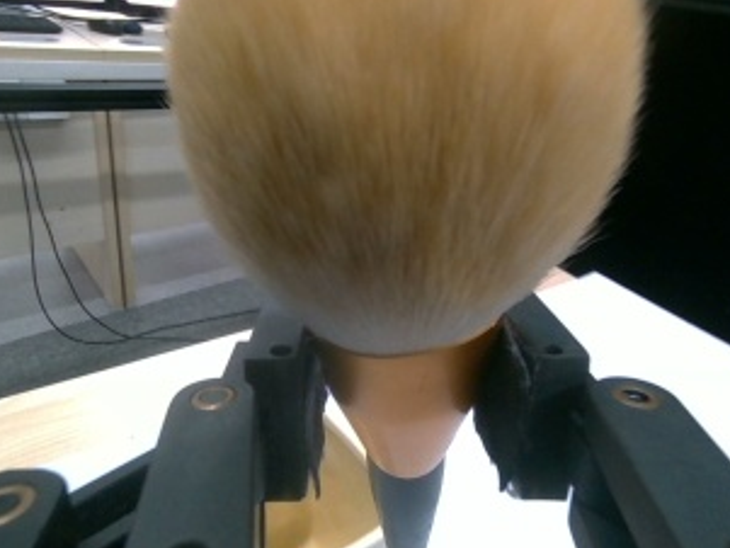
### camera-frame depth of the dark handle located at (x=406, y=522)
about 4.2in

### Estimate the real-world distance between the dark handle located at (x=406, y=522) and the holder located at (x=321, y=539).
about 9.0in

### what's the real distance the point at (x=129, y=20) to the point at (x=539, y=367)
about 68.7in

